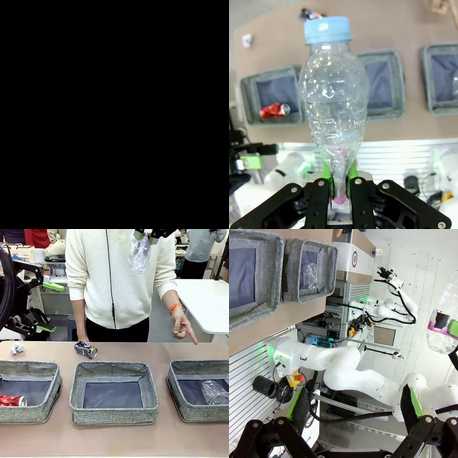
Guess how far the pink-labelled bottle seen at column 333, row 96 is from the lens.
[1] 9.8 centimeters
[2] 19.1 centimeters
[1]

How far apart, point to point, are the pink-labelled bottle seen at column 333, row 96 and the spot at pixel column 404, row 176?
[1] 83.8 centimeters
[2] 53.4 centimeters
[1]

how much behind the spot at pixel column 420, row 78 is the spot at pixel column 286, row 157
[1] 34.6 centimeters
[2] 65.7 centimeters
[1]

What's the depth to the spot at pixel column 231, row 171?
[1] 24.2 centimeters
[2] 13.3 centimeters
[1]

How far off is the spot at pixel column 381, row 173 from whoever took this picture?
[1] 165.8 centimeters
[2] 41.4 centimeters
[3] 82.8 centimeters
[3]

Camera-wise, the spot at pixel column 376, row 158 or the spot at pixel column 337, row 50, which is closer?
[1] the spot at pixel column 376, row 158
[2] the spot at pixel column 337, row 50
[2]

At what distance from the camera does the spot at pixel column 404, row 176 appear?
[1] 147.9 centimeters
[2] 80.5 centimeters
[2]

